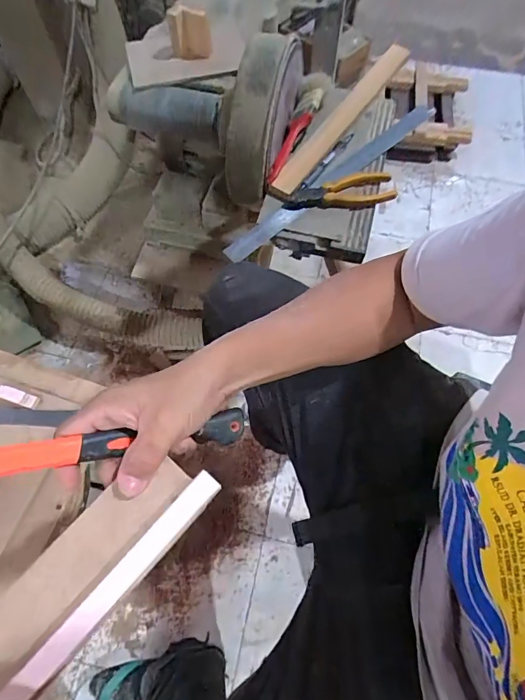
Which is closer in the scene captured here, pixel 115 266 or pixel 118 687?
pixel 118 687

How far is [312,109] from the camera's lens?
2.034 ft

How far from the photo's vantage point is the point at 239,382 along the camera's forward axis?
0.365 m

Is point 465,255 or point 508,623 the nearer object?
point 508,623

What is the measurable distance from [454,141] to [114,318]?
1137 mm

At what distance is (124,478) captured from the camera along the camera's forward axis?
11.66 inches

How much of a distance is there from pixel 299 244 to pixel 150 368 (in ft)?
2.137

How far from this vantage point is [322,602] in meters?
0.398

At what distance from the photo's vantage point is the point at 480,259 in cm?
32.6

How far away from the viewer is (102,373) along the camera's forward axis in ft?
3.403

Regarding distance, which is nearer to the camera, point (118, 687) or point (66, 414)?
point (66, 414)

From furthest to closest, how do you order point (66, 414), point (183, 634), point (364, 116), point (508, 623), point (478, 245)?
point (183, 634) → point (364, 116) → point (66, 414) → point (478, 245) → point (508, 623)

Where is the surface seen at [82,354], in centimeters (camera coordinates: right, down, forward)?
(-47.4, 1.2, 108.2)

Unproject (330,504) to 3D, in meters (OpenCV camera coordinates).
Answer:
(0.071, 0.161, 0.429)

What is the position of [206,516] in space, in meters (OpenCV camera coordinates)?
(-0.120, 0.356, 0.880)

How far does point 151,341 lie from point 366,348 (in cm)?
75.5

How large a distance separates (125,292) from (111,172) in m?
0.518

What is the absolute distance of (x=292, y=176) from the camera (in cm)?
58.3

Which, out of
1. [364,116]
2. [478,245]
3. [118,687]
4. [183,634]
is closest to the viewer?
[478,245]

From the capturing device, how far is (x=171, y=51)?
68.6cm

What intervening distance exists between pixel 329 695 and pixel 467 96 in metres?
1.651

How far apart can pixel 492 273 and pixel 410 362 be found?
19.6 cm

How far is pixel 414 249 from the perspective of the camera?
15.55 inches
